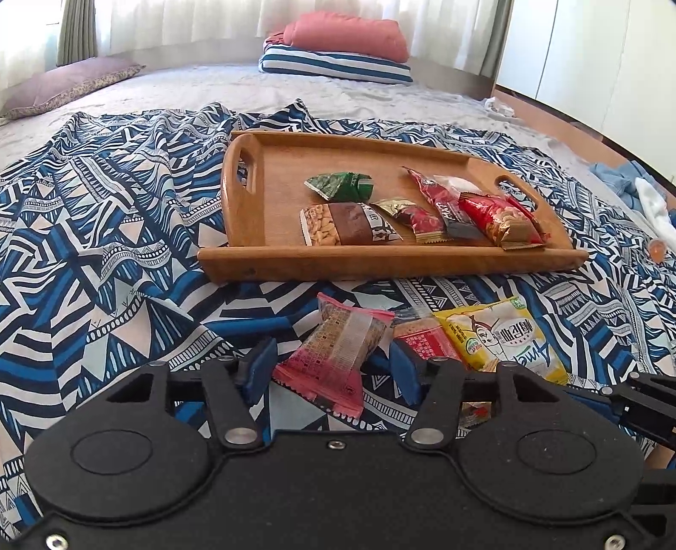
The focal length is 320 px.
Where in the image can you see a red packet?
[423,344]

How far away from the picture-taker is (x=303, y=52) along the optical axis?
1.024 meters

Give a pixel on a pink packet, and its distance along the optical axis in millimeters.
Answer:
(338, 347), 154 millimeters

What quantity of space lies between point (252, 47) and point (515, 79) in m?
1.324

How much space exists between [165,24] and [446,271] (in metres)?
1.724

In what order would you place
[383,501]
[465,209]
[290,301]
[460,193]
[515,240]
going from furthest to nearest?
[460,193], [465,209], [515,240], [290,301], [383,501]

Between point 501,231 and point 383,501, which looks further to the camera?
point 501,231

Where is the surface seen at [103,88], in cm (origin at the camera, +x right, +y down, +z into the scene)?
(-93.1, -72.8, 82.8)

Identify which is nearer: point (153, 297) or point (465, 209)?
point (153, 297)

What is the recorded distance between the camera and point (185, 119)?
0.458 m

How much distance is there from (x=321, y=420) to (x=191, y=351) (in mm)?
73

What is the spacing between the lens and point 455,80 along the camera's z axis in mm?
1491

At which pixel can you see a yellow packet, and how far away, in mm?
(499, 335), 179 mm

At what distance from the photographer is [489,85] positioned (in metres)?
1.489

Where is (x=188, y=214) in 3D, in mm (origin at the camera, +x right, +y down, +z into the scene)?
(-127, -51, 246)

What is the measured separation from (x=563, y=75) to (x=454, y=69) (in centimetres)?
70.8

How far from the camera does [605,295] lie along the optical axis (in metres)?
0.252

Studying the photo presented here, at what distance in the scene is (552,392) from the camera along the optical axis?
0.070 metres

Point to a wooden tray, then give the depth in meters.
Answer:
(270,199), 0.275 meters

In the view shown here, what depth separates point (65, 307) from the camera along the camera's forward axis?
0.149 metres

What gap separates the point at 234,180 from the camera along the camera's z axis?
0.232 metres
